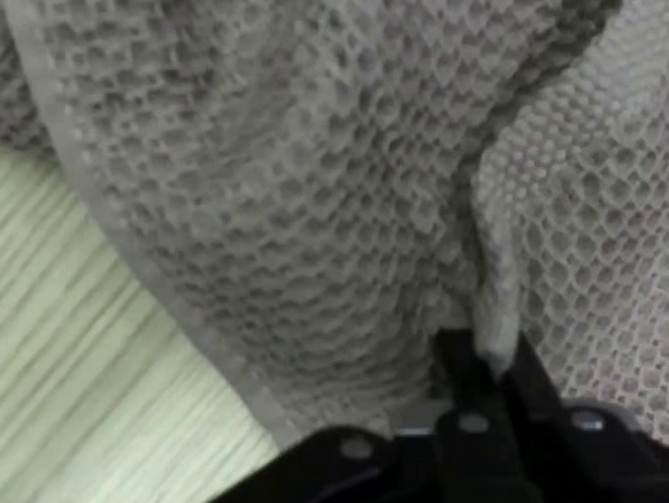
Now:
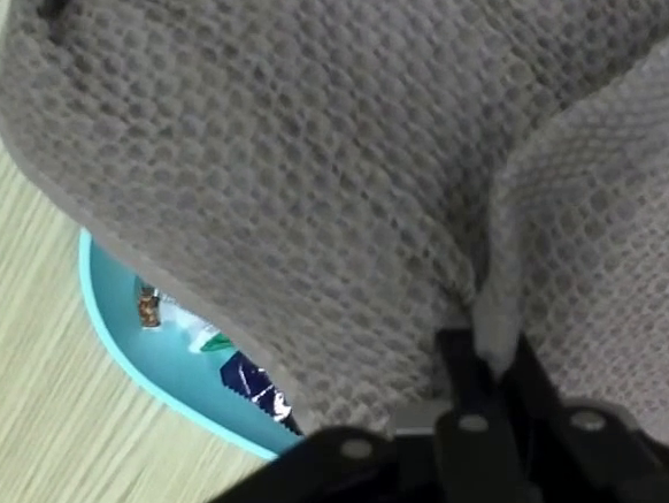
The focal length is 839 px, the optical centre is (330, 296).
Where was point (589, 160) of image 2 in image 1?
moved
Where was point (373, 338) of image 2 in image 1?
moved
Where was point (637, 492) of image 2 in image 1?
on the gripper
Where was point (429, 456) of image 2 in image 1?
on the gripper
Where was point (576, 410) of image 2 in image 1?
on the gripper
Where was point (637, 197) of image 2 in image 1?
moved
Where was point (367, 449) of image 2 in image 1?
on the gripper
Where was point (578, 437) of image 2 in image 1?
on the gripper
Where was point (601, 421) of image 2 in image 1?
on the gripper
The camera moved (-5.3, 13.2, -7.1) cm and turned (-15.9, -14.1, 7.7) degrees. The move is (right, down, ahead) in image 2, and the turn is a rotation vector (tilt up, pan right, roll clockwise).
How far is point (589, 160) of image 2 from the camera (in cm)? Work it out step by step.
In image 1: it moved, so can't triangulate
Depth by eye: about 16.0 cm
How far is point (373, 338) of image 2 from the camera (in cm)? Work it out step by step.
In image 1: it moved, so can't triangulate
Depth by eye: about 16.3 cm
